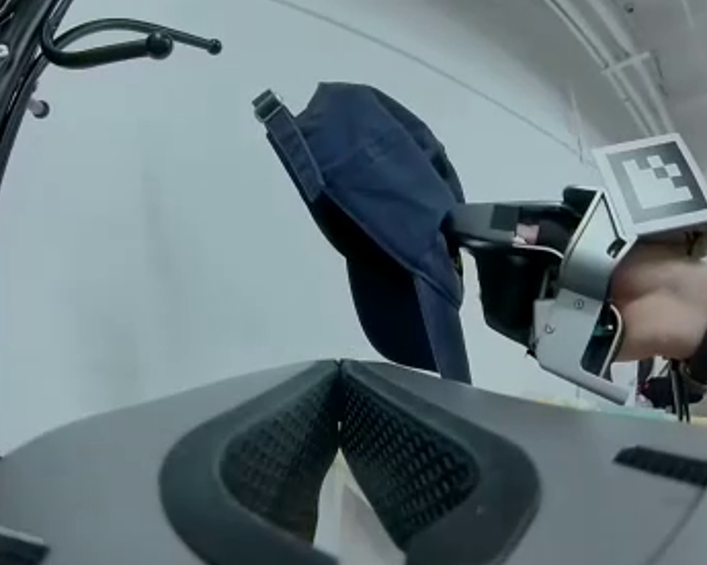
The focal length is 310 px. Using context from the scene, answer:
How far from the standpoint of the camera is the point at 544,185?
1656 millimetres

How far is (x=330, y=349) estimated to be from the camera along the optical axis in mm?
924

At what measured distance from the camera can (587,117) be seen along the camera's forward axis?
7.398 ft

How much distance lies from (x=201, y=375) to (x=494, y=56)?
2.203m

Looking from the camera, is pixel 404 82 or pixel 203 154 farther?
pixel 404 82

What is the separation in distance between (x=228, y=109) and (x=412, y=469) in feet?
3.078

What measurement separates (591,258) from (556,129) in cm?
236.6

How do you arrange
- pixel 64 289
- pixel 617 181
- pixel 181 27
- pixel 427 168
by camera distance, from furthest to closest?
pixel 181 27 → pixel 64 289 → pixel 427 168 → pixel 617 181

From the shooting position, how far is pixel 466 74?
1.336 m

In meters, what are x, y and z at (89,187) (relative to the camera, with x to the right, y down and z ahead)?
(-0.636, -0.198, 0.573)

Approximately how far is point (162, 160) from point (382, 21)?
114.1 centimetres

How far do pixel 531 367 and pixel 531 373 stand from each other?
0.031 meters

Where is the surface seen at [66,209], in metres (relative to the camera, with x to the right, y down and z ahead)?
(-0.674, -0.136, 0.548)

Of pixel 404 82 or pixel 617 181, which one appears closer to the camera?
pixel 617 181

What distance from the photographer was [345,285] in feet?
3.112

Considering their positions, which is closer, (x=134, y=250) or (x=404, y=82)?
(x=134, y=250)

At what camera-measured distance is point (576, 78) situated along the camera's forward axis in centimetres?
227.6

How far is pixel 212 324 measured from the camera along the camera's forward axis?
74.4 cm

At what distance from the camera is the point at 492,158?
139.0 centimetres

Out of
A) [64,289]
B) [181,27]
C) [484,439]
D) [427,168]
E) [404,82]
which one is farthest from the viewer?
[404,82]

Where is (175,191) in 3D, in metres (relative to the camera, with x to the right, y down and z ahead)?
(-0.453, -0.216, 0.686)

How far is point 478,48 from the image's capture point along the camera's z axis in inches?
56.22

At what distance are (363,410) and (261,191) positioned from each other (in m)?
0.807
